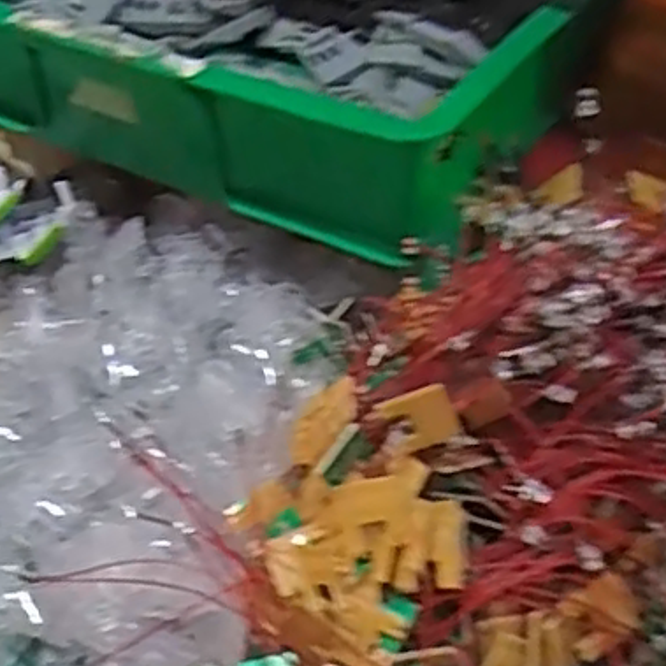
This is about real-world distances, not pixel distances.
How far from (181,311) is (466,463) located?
0.193 meters

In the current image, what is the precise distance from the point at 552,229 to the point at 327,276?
0.520 feet

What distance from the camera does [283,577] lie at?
14.98 inches

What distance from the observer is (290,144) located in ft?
1.478

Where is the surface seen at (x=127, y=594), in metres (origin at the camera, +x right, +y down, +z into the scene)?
(-0.079, 0.100, 0.373)

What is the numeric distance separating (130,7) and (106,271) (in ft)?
0.639

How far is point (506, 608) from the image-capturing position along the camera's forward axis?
36.5 cm

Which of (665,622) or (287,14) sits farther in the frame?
(287,14)

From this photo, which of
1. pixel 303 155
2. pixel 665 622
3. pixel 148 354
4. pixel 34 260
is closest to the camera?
pixel 665 622

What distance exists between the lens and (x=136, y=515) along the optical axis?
397mm

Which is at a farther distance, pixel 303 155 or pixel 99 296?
pixel 99 296

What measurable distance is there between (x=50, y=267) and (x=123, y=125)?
0.309ft

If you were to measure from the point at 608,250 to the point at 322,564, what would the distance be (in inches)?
6.45

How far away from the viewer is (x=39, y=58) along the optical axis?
51.1 cm

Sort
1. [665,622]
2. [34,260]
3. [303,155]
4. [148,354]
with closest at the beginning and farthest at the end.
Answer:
[665,622] < [303,155] < [148,354] < [34,260]

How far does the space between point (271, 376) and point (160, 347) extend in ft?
0.228

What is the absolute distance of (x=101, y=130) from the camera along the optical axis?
526mm

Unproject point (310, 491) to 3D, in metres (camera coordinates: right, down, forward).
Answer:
(-0.009, 0.064, 0.396)

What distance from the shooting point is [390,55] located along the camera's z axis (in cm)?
53.8

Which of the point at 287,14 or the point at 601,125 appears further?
the point at 287,14

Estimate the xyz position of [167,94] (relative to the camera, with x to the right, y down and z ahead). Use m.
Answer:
(-0.080, -0.115, 0.470)

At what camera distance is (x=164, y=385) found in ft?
1.574

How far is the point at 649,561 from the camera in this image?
37.0cm
